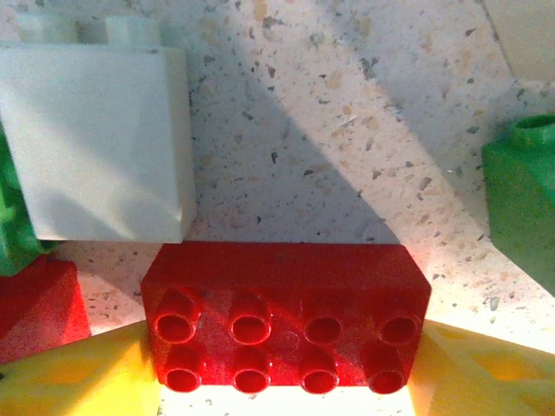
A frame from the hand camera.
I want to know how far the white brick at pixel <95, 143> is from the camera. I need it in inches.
2.5 inches.
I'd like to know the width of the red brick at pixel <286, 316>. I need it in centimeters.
3.6 centimeters.
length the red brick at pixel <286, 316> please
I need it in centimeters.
6.3 centimeters.
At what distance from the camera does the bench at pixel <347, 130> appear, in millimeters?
78 millimeters.
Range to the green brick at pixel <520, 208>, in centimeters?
7.2 centimeters.
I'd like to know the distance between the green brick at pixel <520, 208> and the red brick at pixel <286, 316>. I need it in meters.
0.056 meters.
